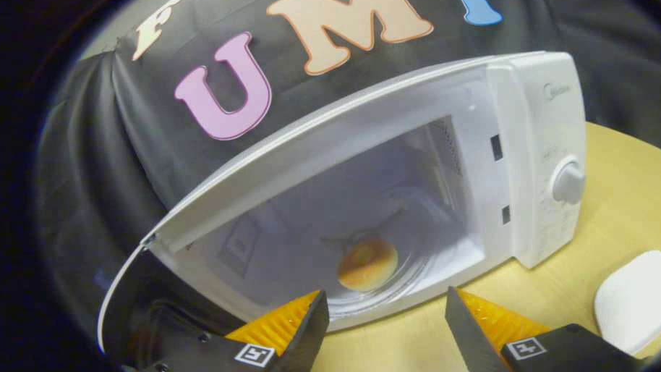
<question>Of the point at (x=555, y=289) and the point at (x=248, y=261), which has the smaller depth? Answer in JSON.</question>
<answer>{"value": "point at (x=555, y=289)"}</answer>
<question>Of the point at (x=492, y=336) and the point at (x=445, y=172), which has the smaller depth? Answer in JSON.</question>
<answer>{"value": "point at (x=492, y=336)"}</answer>
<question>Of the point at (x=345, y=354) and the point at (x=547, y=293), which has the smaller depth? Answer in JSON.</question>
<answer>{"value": "point at (x=547, y=293)"}</answer>
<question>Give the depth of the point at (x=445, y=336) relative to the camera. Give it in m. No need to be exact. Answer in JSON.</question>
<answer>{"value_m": 0.18}</answer>
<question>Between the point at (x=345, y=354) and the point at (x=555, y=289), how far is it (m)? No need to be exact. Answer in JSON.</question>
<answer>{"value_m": 0.27}</answer>
